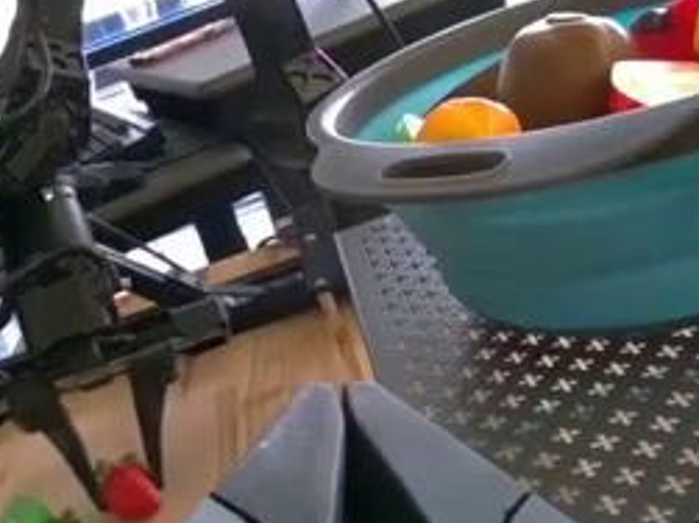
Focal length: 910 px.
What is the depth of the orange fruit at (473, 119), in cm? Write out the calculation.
Physical size ≈ 2.4 cm
Endpoints: (424, 119), (516, 119)
Size in the image = 516 - 424 = 92 px
Distance from the camera = focal length × physical size / size in the image = 910 × 2.4 / 92 = 23.7 cm
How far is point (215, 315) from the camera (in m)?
0.58
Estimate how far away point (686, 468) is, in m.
0.21
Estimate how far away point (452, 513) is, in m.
0.07
